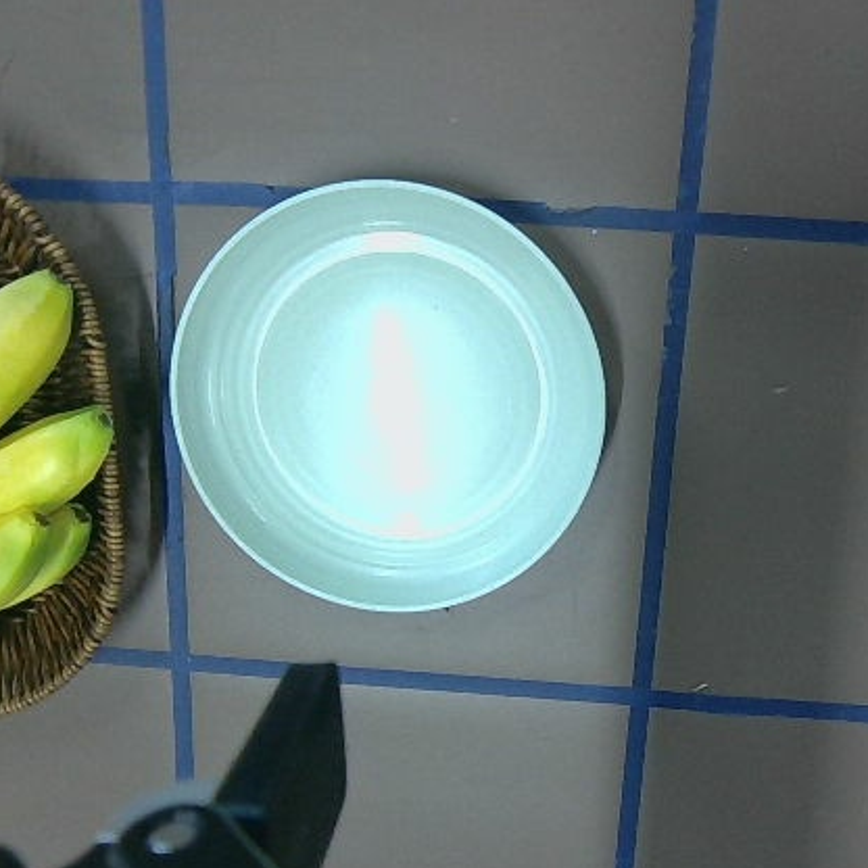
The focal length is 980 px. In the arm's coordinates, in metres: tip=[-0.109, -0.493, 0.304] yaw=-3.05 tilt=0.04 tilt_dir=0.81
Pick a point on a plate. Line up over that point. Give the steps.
Plate: pixel (387, 368)
Going straight down, the gripper lands at: (621, 376)
Offset right in the image ≈ -0.108 m
Offset up in the image ≈ 0.007 m
Image right, in the arm's axes = (cos(yaw), sin(yaw)) = (cos(-3.05), sin(-3.05)) = (-0.996, -0.091)
Image up, in the arm's axes = (-sin(yaw), cos(yaw)) = (0.091, -0.996)
Move = offset right · image right + offset up · image up = -0.108 · (-0.996, -0.091) + 0.007 · (0.091, -0.996) = (0.108, 0.003) m
Goal = tip + move = (-0.109, -0.493) + (0.108, 0.003) = (-0.001, -0.490) m
Length of the move = √(0.108² + 0.003²) = 0.108 m
Lined up to begin with (within 0.02 m)? 0.108 ≥ 0.02, so no
